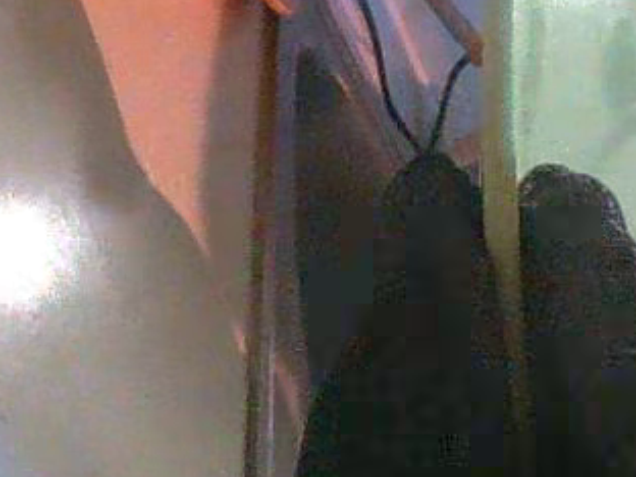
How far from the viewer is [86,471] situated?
150 millimetres

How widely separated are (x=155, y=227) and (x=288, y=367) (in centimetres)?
6.9

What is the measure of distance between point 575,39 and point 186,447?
115 mm

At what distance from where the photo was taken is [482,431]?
6.1cm

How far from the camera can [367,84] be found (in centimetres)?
55.9

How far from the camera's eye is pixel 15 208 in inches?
5.98

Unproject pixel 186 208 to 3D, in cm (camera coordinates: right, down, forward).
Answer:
(-3.3, -0.8, 21.7)

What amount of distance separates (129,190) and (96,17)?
4.4cm

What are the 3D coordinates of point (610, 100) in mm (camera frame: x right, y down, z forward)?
(62, -29, 169)

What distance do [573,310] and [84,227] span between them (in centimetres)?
12.2

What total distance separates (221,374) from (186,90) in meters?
0.084

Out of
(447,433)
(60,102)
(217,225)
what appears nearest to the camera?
(447,433)

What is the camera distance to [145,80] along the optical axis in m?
0.216

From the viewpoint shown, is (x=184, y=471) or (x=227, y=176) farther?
(x=227, y=176)

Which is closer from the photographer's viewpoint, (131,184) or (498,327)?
(498,327)

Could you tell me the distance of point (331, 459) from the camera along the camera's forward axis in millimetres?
63

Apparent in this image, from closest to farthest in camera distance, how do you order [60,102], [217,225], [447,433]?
[447,433], [60,102], [217,225]

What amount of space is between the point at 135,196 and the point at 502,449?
0.145m

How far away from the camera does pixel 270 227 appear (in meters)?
0.271

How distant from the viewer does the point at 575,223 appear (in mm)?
77

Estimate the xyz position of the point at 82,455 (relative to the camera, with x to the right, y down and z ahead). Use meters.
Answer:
(-0.039, 0.036, 0.150)

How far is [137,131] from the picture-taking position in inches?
8.02

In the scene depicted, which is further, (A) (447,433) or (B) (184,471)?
(B) (184,471)
